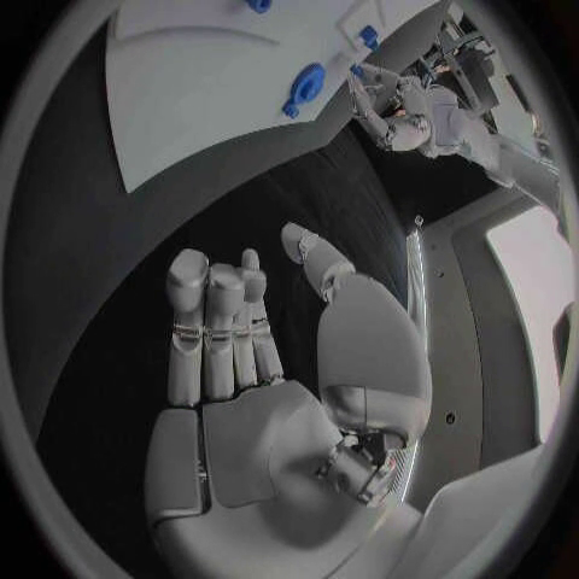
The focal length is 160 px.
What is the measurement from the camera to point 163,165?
11.6cm

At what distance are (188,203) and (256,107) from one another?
0.501 ft

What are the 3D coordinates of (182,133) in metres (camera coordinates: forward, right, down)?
(0.107, -0.096, -0.117)

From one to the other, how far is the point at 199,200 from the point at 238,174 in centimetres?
9.3

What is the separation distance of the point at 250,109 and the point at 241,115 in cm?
1.3

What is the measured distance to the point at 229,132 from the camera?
0.160m

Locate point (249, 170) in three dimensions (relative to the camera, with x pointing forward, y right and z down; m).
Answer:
(0.310, -0.077, -0.203)

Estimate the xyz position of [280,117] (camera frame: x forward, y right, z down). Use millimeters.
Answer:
(211, -7, -226)

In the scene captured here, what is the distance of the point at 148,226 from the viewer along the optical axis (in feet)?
0.540

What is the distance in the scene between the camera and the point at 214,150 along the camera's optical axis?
0.178 m

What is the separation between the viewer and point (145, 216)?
5.89 inches

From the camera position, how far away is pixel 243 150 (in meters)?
0.233

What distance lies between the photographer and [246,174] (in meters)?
0.314

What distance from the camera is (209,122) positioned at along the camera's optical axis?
0.123 m

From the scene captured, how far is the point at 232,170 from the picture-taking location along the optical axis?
10.17 inches
